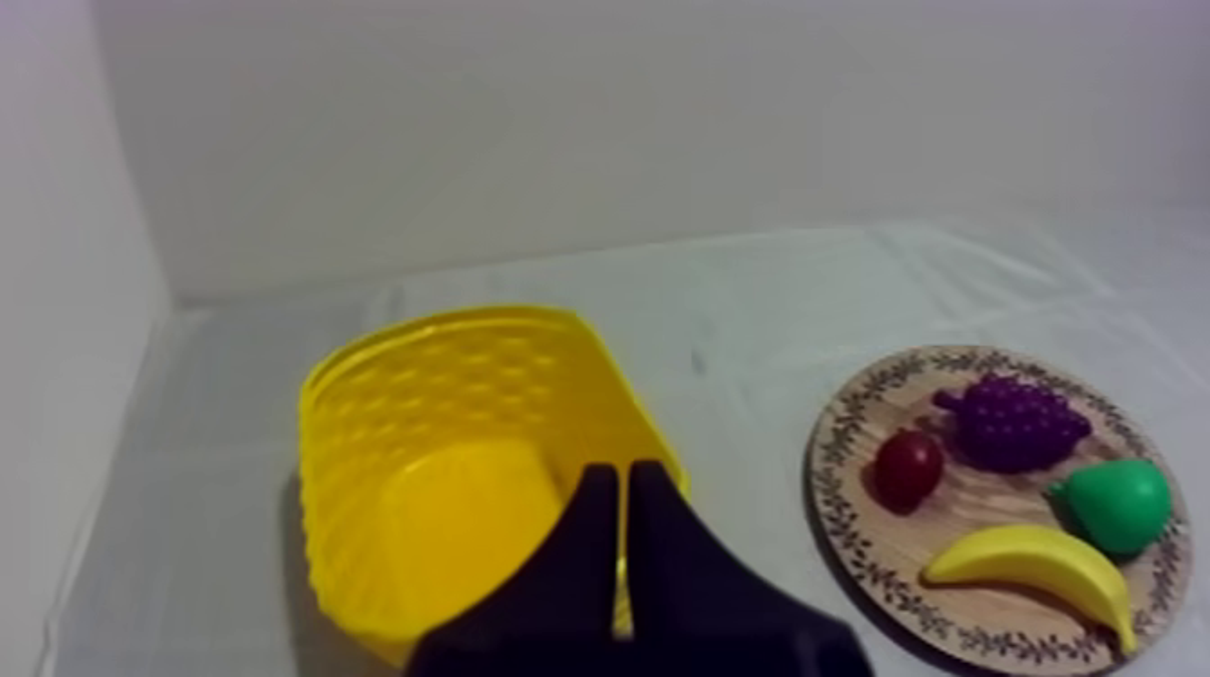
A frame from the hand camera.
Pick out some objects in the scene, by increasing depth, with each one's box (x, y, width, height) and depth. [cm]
- round wooden plate: [808, 346, 384, 329]; 35.6 cm
- yellow toy banana: [922, 524, 214, 131]; 36.5 cm
- green toy pear: [1050, 459, 122, 97]; 37.5 cm
- red toy fruit: [873, 430, 71, 83]; 43.5 cm
- purple toy grapes: [933, 375, 158, 99]; 45.4 cm
- yellow plastic basket: [299, 306, 389, 360]; 50.0 cm

